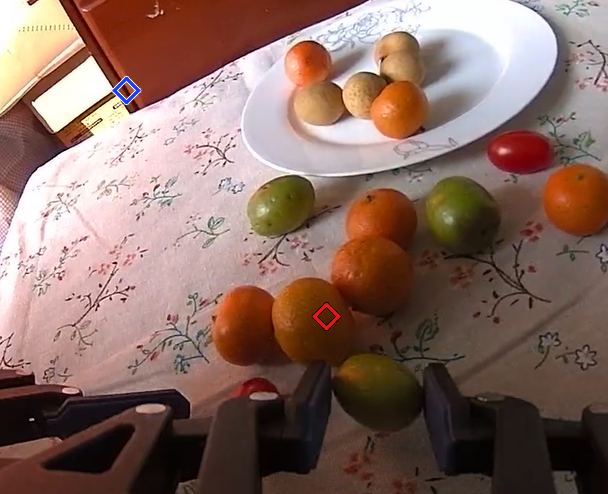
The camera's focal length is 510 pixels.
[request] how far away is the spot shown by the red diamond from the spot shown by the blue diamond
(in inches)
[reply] 14.8 in
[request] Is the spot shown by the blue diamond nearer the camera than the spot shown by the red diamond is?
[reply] no
